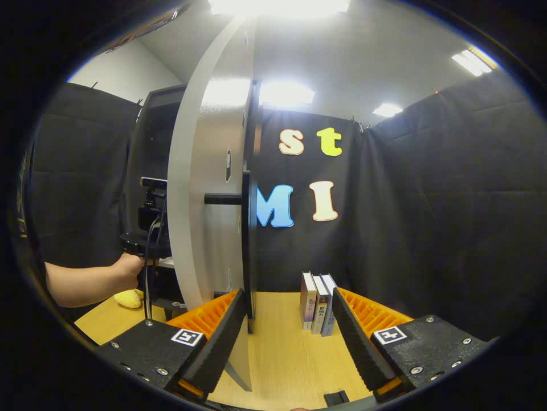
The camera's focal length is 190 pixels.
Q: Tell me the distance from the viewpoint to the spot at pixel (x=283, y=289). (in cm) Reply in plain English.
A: 89.9 cm from the camera.
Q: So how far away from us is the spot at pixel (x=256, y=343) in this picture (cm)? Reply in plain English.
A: It's roughly 42.4 cm from the lens.
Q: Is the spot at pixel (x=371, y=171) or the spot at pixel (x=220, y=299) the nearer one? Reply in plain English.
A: The nearer one is the spot at pixel (x=220, y=299).
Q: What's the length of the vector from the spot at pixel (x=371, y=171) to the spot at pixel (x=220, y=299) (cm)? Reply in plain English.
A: I get 116.7 cm.
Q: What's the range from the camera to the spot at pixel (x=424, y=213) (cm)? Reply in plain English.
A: Somewhere near 64.8 cm.
